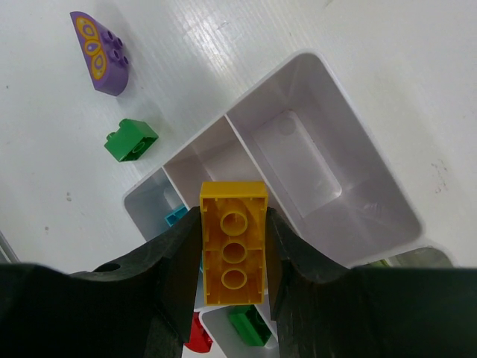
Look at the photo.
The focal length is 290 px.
Moving leftward in the image from the yellow lego @ (232, 205), is the gripper heading toward or away from the green lego @ (135, 136)?
toward
If a cursor that belongs on the purple brick @ (106, 63) sat on the yellow lego @ (232, 205) instead, which way would it be off, right or left?
right
If a spotlight crossed the photo starting at the left edge, would it light the green lego @ (135, 136) before or after lighting the centre?
before
Does `assert z(the green lego @ (135, 136)) >= z(the yellow lego @ (232, 205))` pass, with z the distance along the camera's optical axis?
yes
